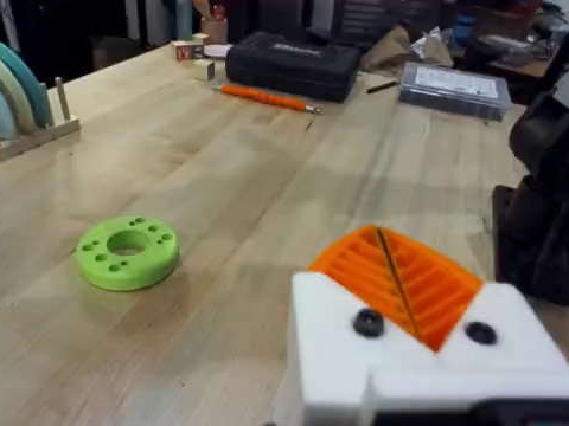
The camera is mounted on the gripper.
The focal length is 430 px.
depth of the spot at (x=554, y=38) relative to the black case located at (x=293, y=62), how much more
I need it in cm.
69.2 cm
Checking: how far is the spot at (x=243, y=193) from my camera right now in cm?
51.2 cm
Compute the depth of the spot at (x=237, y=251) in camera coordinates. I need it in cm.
42.6 cm
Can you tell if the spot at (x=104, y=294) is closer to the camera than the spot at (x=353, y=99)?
yes
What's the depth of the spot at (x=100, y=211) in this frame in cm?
45.5 cm
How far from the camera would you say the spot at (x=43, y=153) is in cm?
54.0 cm
